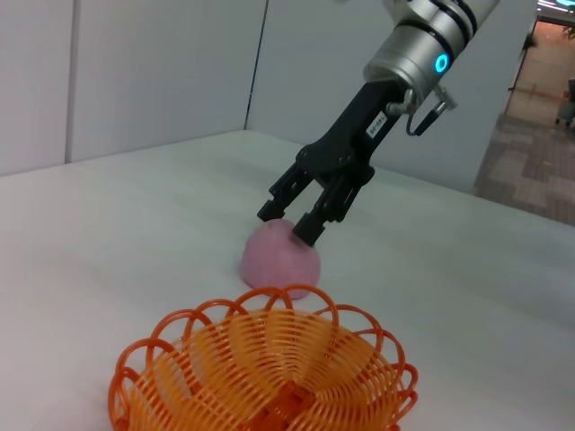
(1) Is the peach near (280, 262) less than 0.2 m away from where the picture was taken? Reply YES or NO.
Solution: NO
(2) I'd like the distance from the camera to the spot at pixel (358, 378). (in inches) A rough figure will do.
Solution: 12 in
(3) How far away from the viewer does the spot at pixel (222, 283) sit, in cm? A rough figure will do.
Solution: 44 cm
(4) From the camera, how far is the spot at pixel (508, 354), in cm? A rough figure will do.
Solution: 43 cm
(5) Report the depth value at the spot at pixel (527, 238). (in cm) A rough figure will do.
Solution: 71 cm
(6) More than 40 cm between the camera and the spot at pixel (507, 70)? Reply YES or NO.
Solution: YES
